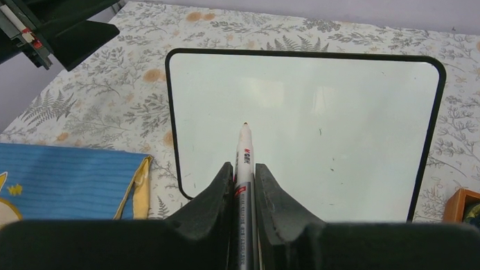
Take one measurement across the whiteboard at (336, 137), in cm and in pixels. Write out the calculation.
True span ≈ 29.6 cm
Endpoints: (173, 132), (429, 140)
Apparent span = √((429 − 173)² + (140 − 132)²) = 256 px
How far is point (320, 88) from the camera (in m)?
0.31
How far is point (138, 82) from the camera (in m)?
0.63
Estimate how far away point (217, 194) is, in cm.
10.1
